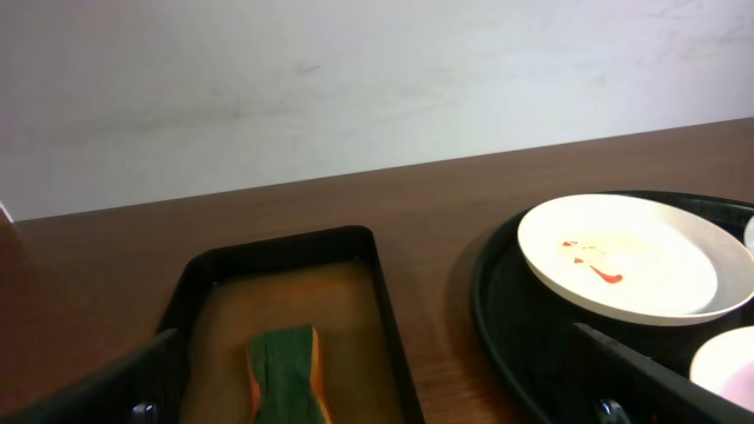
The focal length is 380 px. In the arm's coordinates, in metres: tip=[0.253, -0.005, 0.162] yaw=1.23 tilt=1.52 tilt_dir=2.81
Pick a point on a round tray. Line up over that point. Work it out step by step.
Round tray: at (524, 317)
Where the gripper would land: below the image
Error right in the image: about 0.105 m
Error up in the image: about 0.171 m
Image right, in the arm's axes = (cos(yaw), sin(yaw)) = (cos(1.23), sin(1.23)) = (0.334, 0.942)
Image up, in the arm's axes = (-sin(yaw), cos(yaw)) = (-0.942, 0.334)
Move = error right * image right + error up * image up = 0.105 * (0.334, 0.942) + 0.171 * (-0.942, 0.334) = (-0.126, 0.156) m
New position = tip + move = (0.253, -0.005) + (-0.126, 0.156) = (0.127, 0.151) m
Length of the move = sqrt((-0.126)^2 + 0.156^2) = 0.201 m
Lined up before the move (within 0.02 m)? 0.201 >= 0.02, so no
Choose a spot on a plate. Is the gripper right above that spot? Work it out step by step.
Plate: at (629, 257)
Where the gripper would land: below the image
Error right in the image: about 0.225 m
Error up in the image: about 0.234 m
Image right, in the arm's axes = (cos(yaw), sin(yaw)) = (cos(1.23), sin(1.23)) = (0.334, 0.942)
Image up, in the arm's axes = (-sin(yaw), cos(yaw)) = (-0.942, 0.334)
Move = error right * image right + error up * image up = 0.225 * (0.334, 0.942) + 0.234 * (-0.942, 0.334) = (-0.145, 0.290) m
New position = tip + move = (0.253, -0.005) + (-0.145, 0.290) = (0.108, 0.285) m
Length of the move = sqrt((-0.145)^2 + 0.290^2) = 0.324 m
Lined up (within 0.02 m)? 0.324 >= 0.02, so no
